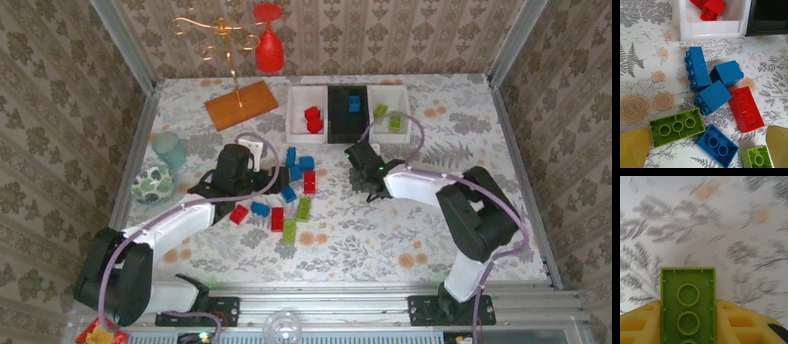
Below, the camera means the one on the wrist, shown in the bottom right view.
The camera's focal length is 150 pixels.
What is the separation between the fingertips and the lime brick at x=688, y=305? 14 millimetres.
